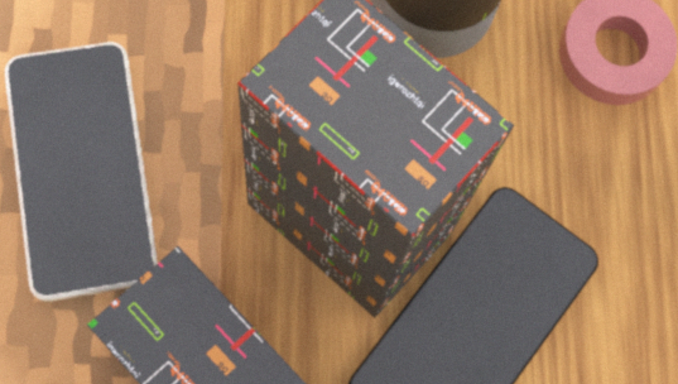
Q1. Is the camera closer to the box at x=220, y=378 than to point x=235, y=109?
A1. Yes

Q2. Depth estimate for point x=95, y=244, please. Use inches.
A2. 26.5 in

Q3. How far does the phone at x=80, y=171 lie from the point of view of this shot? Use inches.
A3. 26.9 in

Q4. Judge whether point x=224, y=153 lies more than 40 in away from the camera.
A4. No

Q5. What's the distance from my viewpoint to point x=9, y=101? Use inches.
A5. 27.3 in

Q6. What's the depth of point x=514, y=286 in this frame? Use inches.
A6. 26.7 in

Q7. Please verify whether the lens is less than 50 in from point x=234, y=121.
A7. Yes

